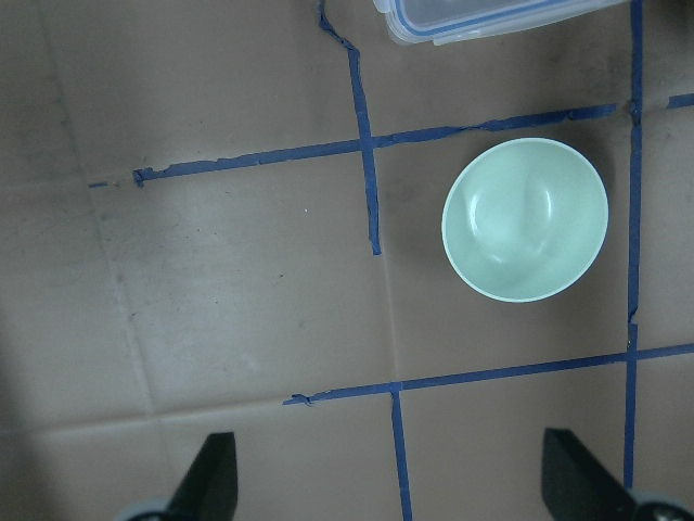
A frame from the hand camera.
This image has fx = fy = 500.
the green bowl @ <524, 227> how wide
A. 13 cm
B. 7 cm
A
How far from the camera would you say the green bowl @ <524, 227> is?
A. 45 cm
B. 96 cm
A
